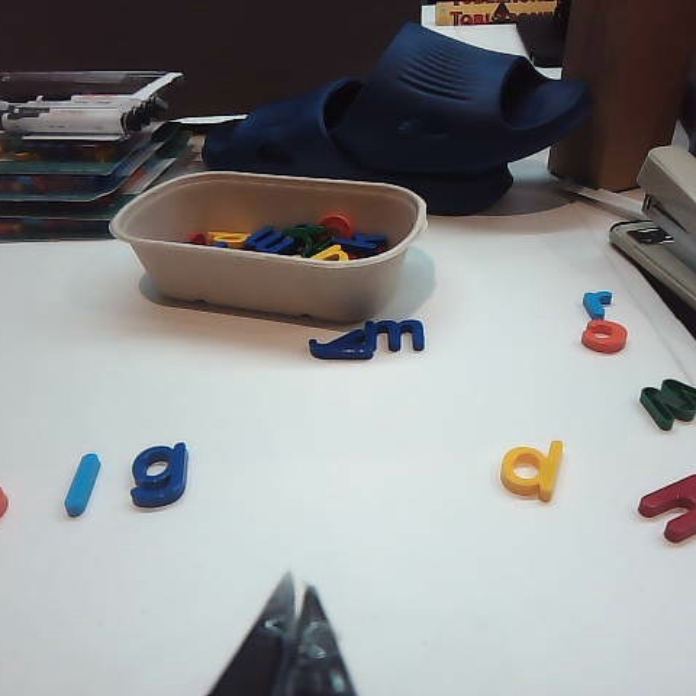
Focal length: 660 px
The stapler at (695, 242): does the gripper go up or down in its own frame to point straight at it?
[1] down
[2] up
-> [1]
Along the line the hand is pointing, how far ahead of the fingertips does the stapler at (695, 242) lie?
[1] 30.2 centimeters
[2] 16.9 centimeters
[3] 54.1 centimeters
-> [1]
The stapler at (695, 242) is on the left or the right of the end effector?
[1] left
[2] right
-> [2]
